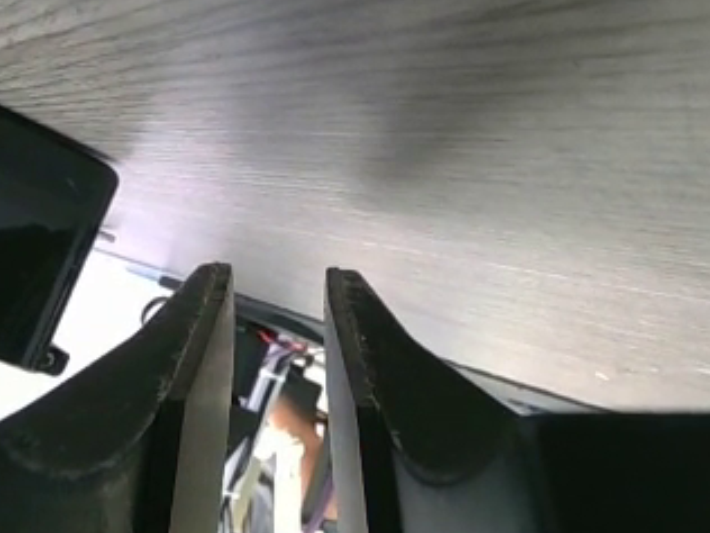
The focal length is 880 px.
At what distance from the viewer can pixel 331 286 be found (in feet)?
0.444

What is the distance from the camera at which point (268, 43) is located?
0.087m

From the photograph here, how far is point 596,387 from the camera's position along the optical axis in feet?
0.983

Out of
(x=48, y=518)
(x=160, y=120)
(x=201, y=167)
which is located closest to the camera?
(x=48, y=518)

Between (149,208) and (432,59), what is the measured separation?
22.2 cm

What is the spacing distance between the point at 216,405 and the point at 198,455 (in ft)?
0.070

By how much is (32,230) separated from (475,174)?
0.129 meters

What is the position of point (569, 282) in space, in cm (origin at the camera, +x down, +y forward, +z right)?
(0.2, 14.7, 3.5)

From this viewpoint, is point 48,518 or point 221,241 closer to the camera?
point 48,518

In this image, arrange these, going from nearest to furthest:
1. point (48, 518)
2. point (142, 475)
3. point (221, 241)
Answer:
point (48, 518), point (142, 475), point (221, 241)

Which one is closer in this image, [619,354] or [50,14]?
[50,14]

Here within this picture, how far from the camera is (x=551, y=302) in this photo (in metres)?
0.173

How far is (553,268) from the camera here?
0.143 metres

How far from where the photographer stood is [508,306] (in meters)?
0.201

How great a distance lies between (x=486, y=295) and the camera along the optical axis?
0.195m

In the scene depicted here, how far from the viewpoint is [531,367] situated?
12.35 inches

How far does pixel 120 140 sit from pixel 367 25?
0.374 ft

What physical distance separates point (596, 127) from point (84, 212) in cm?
15.3

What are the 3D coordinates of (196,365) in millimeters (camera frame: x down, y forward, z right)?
(11, 101, -18)

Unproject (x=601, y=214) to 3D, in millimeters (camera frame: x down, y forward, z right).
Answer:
(-6, 103, 28)

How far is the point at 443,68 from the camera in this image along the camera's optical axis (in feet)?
0.252

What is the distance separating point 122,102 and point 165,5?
0.056 meters

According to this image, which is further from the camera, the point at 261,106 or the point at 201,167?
the point at 201,167
